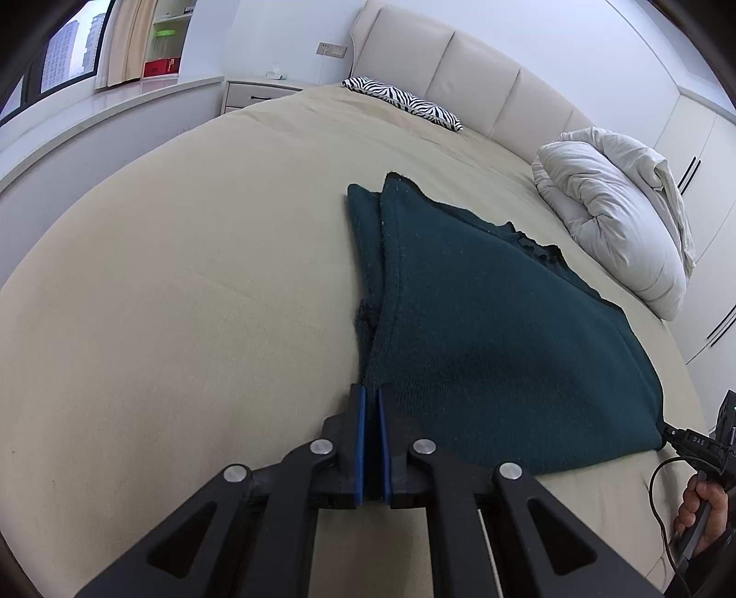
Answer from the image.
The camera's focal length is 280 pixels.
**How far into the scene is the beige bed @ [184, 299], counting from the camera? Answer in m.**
0.118m

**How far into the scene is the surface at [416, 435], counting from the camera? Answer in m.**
0.085m

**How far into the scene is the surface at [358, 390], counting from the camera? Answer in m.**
0.111m

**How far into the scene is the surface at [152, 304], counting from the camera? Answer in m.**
0.109m

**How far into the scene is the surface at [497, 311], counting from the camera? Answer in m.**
0.174m

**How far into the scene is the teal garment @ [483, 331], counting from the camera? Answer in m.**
0.159m

